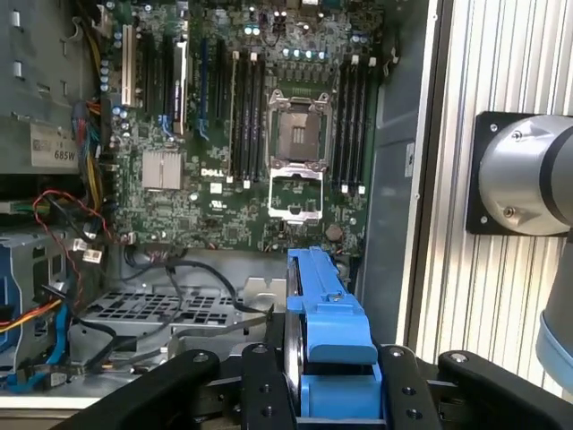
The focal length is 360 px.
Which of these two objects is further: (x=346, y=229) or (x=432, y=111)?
(x=346, y=229)

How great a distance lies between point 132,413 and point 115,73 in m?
0.42

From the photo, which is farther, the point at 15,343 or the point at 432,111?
the point at 15,343

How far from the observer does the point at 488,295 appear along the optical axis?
0.49 metres

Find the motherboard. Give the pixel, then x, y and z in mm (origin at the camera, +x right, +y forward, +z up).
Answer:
[241, 134], at (-53, 419, 101)

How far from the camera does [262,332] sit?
0.36 m

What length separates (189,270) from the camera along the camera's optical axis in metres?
0.45

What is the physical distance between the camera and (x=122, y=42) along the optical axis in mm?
397

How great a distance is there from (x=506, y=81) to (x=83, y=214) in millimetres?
538

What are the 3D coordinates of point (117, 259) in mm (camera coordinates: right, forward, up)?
(-213, 448, -50)

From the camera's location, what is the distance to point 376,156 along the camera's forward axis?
42.6cm

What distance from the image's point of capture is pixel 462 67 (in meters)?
0.45

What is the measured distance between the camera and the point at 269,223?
1.437ft

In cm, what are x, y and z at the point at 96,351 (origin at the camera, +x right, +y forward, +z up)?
(-19.5, 36.0, -13.5)

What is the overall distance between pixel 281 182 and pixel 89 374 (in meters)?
0.28

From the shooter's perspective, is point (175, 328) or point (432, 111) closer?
point (432, 111)

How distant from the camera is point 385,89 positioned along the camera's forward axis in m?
0.41

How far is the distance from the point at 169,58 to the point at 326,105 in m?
0.19
